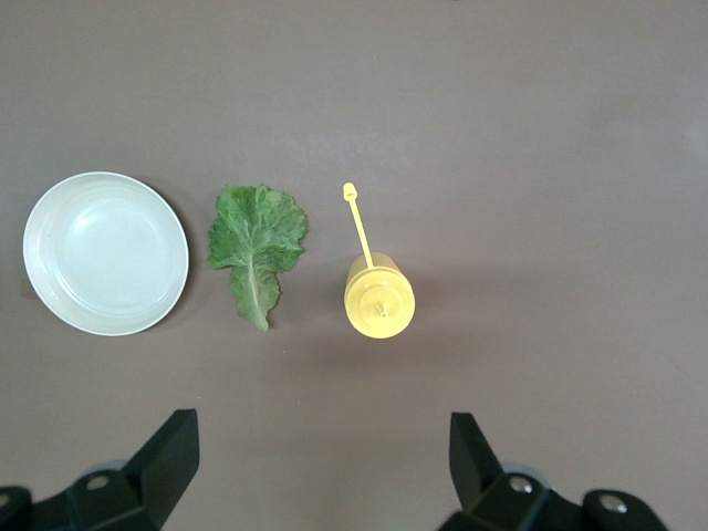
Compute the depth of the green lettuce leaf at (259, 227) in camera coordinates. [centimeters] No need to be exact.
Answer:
52 centimeters.
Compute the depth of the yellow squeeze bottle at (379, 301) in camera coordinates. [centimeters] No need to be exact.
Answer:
37 centimeters.
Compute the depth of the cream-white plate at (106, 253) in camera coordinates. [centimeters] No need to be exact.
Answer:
53 centimeters.
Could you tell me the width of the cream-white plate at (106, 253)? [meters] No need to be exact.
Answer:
0.20 meters.
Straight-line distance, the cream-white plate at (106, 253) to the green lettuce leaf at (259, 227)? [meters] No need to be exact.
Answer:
0.20 meters.
